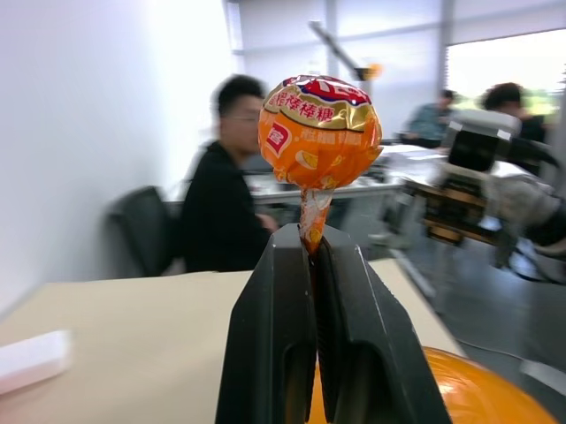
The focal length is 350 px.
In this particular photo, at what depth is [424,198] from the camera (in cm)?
32.4

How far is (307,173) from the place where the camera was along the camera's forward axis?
3.18 inches

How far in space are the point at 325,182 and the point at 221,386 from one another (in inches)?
1.88

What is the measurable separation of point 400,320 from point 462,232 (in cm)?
29.4

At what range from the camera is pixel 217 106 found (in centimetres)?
104.7

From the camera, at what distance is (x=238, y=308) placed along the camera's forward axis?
0.218 ft

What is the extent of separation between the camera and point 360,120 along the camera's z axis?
0.08 metres

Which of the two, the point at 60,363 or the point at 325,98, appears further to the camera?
the point at 60,363

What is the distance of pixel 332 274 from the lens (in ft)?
0.24

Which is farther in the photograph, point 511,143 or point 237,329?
point 511,143

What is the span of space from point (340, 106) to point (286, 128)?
0.54 inches

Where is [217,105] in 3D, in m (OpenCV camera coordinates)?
(-0.194, -0.325, 1.047)

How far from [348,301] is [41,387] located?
1.931ft

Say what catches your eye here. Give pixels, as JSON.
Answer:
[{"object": "dark chair", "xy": [147, 235]}, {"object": "seated person", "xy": [225, 195]}]

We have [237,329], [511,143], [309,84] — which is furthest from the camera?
[511,143]

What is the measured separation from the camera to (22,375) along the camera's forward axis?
18.99 inches

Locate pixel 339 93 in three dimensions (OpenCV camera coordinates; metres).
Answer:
(0.014, -0.029, 0.084)

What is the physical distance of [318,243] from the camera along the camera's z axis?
8.7 cm
